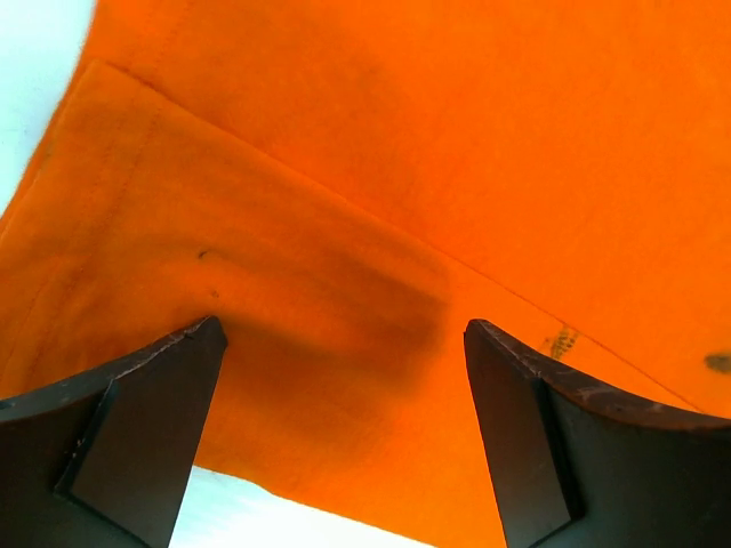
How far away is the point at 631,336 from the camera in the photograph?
19.0 cm

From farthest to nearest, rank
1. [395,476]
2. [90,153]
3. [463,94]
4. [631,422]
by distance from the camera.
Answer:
[395,476] > [463,94] > [90,153] > [631,422]

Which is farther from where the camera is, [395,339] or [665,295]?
[665,295]

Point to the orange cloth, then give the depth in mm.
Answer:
(457, 137), 153 mm

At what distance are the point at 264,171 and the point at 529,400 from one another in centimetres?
10.0

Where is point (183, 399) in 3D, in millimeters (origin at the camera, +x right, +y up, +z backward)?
(-47, -32, -120)

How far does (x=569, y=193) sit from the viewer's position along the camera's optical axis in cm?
16.8

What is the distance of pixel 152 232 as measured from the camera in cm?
13.7

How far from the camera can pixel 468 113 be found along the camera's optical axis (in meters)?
0.152

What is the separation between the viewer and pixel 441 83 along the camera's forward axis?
0.485 feet

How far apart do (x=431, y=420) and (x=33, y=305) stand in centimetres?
14.2

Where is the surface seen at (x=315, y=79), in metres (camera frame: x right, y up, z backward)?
(-0.013, 0.062, -0.139)

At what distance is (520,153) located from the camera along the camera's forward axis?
0.160 metres

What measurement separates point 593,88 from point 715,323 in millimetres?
124

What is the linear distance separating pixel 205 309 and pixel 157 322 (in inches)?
0.61

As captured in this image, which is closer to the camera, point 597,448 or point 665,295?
point 597,448

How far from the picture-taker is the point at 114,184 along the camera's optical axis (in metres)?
0.133

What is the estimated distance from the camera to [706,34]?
0.164 metres
